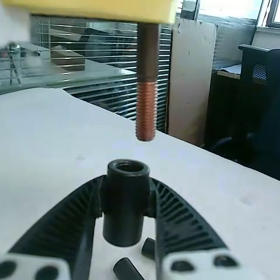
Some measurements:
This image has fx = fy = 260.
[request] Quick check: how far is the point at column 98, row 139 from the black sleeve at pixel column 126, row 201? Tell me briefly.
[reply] About 43.3 centimeters apart.
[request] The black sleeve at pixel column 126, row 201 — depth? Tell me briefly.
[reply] Roughly 11.8 centimeters.
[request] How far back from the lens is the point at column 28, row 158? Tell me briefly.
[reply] Depth: 44.0 centimeters.
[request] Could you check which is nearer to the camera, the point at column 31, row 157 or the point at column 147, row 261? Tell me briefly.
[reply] The point at column 147, row 261, it seems.
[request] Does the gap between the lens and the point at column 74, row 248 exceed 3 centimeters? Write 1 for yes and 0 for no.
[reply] 1
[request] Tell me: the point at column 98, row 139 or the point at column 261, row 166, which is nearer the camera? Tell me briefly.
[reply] The point at column 98, row 139 is closest.
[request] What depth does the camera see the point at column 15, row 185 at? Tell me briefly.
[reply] Close to 36.8 centimeters.
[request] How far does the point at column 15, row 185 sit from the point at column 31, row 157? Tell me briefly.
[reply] Around 8.2 centimeters.
